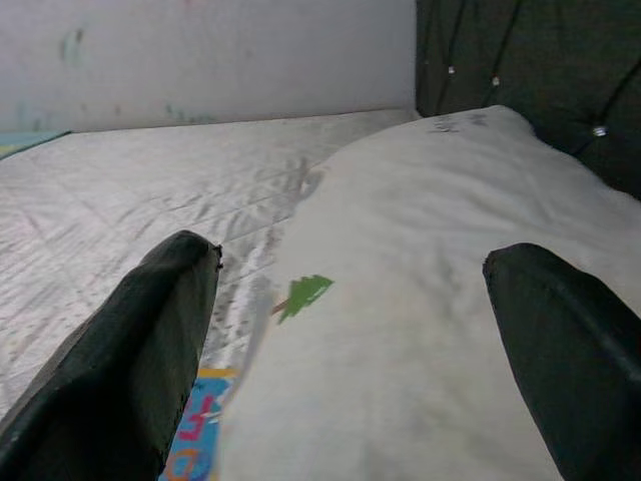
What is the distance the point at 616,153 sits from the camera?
374mm

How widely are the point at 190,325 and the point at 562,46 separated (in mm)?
523

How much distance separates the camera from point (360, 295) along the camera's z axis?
0.829ft

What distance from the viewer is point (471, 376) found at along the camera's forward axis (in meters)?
0.191

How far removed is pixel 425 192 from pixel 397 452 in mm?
190

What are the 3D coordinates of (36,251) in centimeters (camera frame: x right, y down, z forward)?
(-45.3, 2.0, 66.0)

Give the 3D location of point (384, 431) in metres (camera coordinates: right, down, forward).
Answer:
(0.031, 0.090, 0.192)

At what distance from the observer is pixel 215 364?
1.361 feet

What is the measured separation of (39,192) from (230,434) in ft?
2.990

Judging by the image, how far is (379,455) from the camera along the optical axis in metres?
0.188

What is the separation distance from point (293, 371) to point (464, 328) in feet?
0.324

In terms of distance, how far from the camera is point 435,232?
10.57 inches

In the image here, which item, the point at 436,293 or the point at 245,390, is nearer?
the point at 436,293

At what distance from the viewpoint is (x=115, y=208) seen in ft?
2.593

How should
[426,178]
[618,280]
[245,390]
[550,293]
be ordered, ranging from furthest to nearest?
[426,178], [245,390], [618,280], [550,293]

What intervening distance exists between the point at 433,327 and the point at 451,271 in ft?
0.131

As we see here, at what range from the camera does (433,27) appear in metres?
1.022

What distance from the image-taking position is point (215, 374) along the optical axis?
397mm

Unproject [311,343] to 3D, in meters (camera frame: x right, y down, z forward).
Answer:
(-0.004, 0.063, 0.247)

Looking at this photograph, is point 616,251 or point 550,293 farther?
point 616,251

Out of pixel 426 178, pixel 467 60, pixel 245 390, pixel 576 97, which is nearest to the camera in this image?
pixel 245 390

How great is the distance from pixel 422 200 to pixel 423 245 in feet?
0.180

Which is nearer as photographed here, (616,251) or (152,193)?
(616,251)
